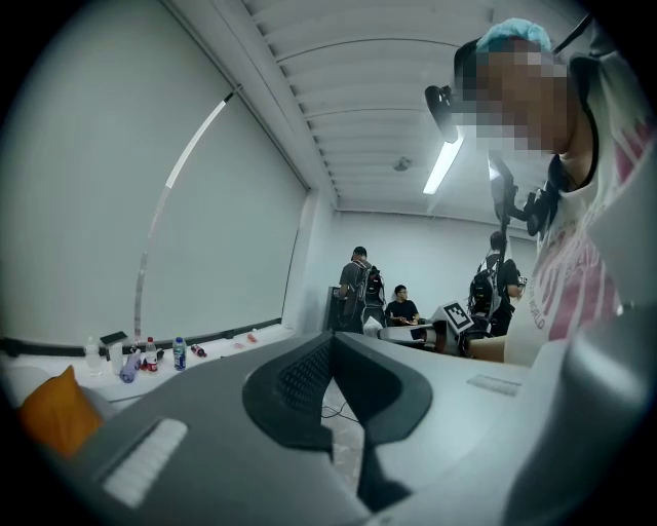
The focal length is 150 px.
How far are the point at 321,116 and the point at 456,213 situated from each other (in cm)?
305.0

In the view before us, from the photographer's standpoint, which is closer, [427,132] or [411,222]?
[427,132]

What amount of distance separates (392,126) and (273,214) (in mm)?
1809

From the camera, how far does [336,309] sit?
2.32 m

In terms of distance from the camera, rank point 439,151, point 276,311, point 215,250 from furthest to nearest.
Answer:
point 276,311, point 439,151, point 215,250

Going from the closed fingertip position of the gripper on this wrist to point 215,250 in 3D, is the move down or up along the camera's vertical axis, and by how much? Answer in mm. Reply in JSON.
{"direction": "up", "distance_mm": 123}

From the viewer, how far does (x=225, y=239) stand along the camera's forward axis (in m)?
1.17

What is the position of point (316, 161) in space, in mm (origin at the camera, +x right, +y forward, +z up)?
(-205, 2105, 1461)

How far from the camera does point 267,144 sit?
143.9cm

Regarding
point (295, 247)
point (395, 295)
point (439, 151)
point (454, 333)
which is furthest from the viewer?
point (395, 295)

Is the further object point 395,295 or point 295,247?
point 395,295

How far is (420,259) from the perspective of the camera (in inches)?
109.76

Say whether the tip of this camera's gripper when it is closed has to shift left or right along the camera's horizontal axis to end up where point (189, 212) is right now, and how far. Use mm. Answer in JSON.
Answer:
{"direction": "left", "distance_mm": 986}

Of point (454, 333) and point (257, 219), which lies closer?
point (454, 333)

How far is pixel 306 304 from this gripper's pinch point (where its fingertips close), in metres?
2.42

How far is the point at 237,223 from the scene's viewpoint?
1278mm

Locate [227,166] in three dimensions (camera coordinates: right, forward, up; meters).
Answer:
(-0.871, 1.055, 0.778)

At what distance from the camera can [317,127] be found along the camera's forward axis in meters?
1.64

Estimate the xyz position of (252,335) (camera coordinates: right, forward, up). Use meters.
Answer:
(-0.835, 1.450, -0.820)

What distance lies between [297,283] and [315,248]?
683 millimetres

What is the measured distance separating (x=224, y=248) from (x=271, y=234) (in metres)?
0.68

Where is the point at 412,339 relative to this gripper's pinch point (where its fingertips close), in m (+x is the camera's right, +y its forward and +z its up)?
(0.138, 0.129, -0.091)

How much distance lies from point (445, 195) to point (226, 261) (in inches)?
139.89

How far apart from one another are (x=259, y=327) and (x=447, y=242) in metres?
3.58

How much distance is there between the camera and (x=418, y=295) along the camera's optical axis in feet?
8.75

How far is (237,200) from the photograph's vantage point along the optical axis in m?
1.24

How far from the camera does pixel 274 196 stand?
5.736ft
